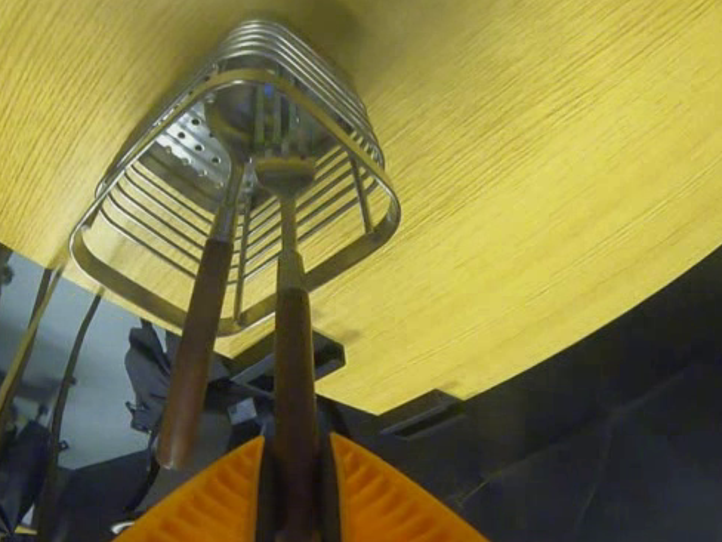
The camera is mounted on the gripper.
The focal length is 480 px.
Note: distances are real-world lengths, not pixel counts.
Any idea how far pixel x=388, y=9 is from pixel x=564, y=482? Write numbers in words.

sixty-nine centimetres

Any idea how far pixel x=370, y=381 is from pixel x=602, y=480? Write numbers in words.

forty-three centimetres

Any idea how far pixel x=496, y=70 is from pixel x=6, y=205? Write numbers in words.

thirty centimetres

How much farther off is pixel x=564, y=482 than pixel x=496, y=70? Write numbers in words.

thirty-eight centimetres

Am I right that pixel x=6, y=205 is closer to the camera than pixel x=289, y=428, or not? (yes/no)

no

how far away is pixel x=388, y=9 from the camera in this shot
Write numbers in words.

nineteen centimetres

What's the distance to pixel x=602, y=480 from the camera position? Write numbers in words.

fifty-six centimetres

